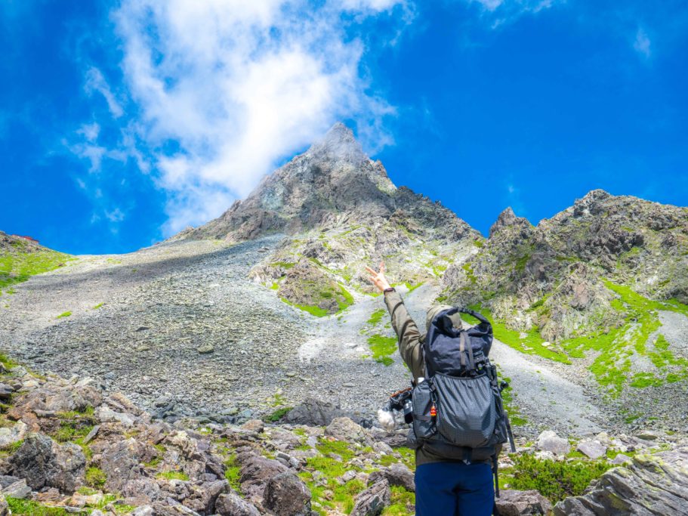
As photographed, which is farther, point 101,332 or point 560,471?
point 101,332

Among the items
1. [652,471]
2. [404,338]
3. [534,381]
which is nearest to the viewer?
[404,338]

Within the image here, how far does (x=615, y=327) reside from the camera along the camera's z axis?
63789 millimetres

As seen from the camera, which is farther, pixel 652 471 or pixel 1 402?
pixel 1 402

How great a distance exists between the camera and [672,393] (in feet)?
134

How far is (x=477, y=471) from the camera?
5.23m

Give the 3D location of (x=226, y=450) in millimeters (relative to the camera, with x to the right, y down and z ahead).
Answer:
(-5464, 8966, 18150)

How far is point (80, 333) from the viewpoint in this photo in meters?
56.6

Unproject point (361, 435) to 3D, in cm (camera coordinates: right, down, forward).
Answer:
(109, 1099, 2399)

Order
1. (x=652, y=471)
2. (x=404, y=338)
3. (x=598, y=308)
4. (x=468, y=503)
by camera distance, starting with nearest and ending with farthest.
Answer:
(x=468, y=503)
(x=404, y=338)
(x=652, y=471)
(x=598, y=308)

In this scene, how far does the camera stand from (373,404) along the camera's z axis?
42093 mm

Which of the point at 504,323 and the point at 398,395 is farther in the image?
the point at 504,323

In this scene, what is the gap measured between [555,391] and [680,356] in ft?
59.3

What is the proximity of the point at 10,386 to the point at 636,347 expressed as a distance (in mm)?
68749

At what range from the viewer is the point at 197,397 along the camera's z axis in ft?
133

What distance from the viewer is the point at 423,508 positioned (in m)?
5.32

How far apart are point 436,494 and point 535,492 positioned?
890 cm

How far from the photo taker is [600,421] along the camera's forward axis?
38242 millimetres

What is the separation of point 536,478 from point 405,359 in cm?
1151

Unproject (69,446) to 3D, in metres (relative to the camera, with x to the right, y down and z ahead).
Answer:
(-8.42, 5.81, 12.09)

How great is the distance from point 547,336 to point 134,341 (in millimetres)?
67028

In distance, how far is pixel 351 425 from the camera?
24.8m

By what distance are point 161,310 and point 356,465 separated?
61502mm
